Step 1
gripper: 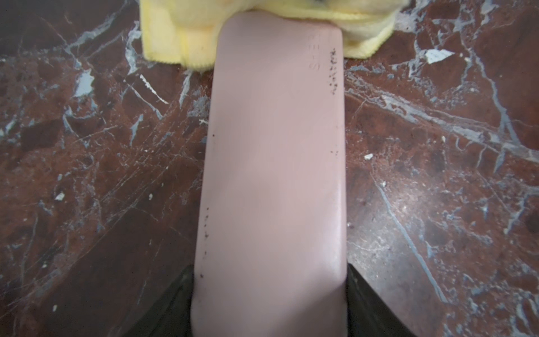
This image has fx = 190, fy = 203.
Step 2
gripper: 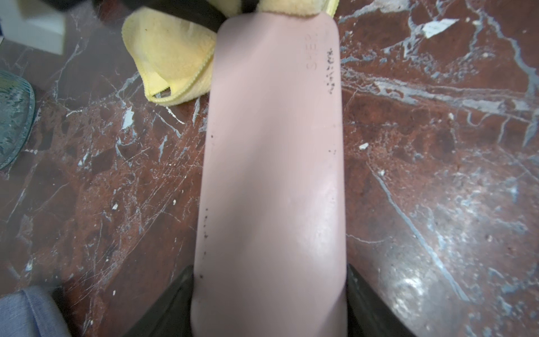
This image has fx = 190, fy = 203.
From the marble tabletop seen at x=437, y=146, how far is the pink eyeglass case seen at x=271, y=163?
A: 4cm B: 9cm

B

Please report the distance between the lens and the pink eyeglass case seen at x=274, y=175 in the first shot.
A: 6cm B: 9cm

B

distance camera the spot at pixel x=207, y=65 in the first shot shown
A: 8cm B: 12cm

B

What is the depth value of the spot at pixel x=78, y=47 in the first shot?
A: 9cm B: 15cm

B

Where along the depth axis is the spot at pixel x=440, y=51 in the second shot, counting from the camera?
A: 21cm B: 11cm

B

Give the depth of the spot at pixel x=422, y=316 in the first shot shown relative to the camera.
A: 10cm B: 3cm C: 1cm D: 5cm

A

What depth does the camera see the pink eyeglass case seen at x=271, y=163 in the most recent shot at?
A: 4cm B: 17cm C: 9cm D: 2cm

C

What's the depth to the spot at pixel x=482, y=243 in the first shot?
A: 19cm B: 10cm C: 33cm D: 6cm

B

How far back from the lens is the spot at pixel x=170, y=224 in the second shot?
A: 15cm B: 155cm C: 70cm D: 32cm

A

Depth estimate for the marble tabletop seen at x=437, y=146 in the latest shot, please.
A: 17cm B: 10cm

B

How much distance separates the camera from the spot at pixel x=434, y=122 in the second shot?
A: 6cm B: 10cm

B

